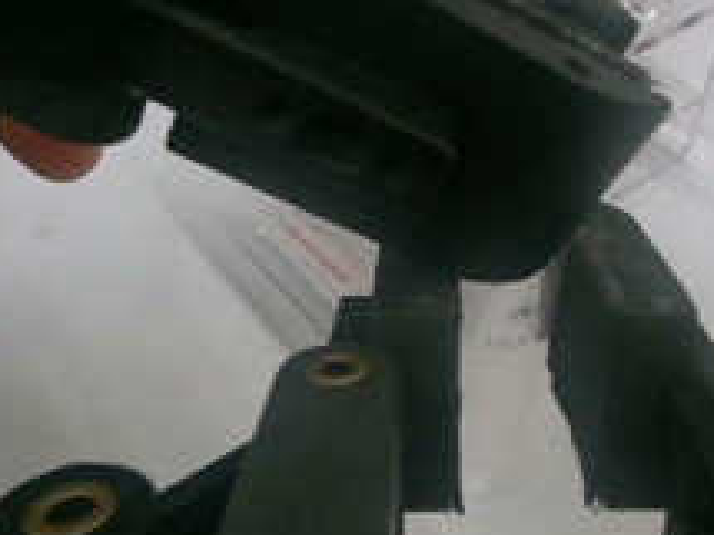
- Tell me which of point (x=61, y=270) and point (x=297, y=81) is more distant from the lens.
= point (x=61, y=270)
- Taking depth into account, what's the distance between point (x=669, y=31) and point (x=297, y=81) in centimeters? A rough figure will do.
= 18
- Looking at this photo, what's the depth of point (x=669, y=31) in centimeters? A rough figure will do.
= 21
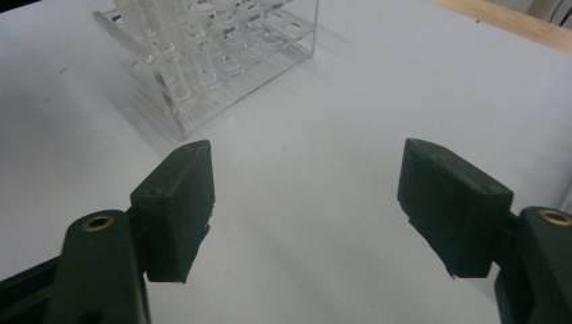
- Tell me which of point (x=553, y=184) and point (x=159, y=207) is more distant from the lens.
= point (x=553, y=184)
- Taking depth into account, what's the distance between point (x=159, y=207) and point (x=553, y=184) in centimeters? A rough figure will do.
= 26
- Looking at this photo, what's the depth of point (x=26, y=38) in centimeters? A rough figure will do.
= 31
